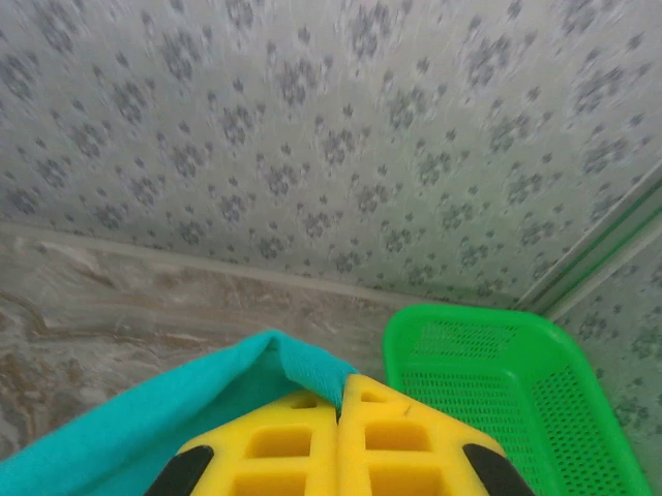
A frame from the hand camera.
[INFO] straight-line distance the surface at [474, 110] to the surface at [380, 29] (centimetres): 12.8
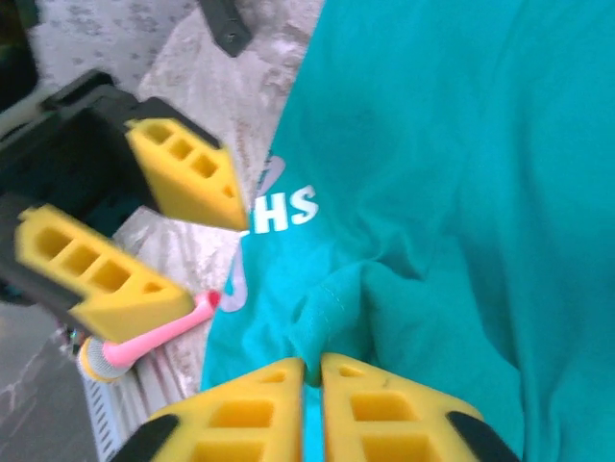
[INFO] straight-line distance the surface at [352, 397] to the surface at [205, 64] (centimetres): 51.4
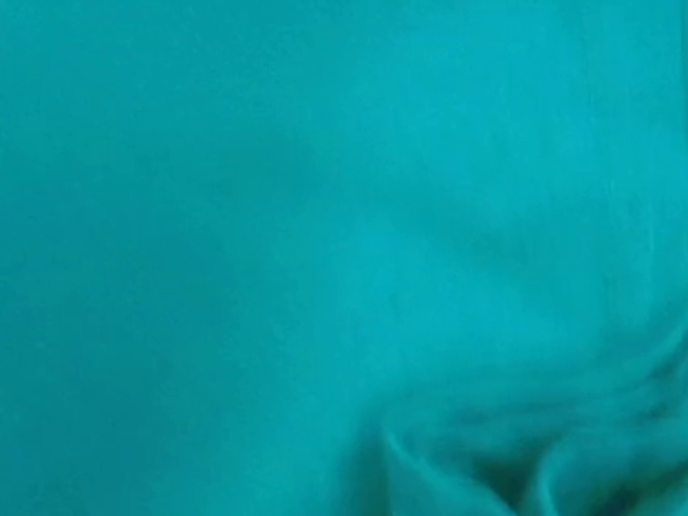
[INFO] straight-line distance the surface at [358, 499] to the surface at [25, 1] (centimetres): 13.0
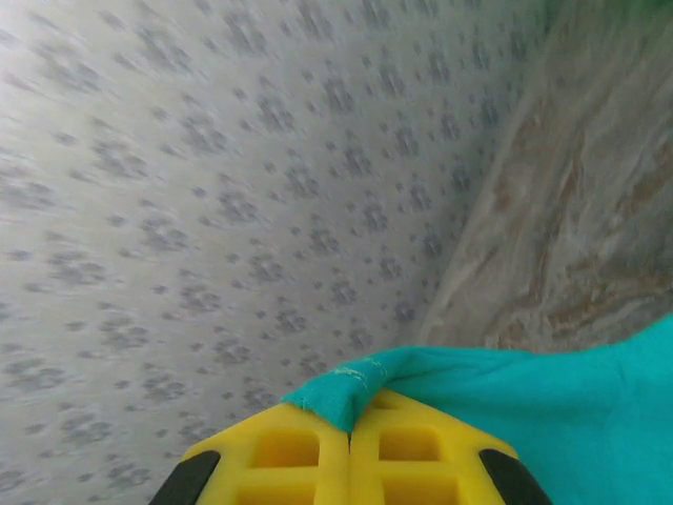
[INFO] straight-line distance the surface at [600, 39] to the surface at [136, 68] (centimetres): 61.3
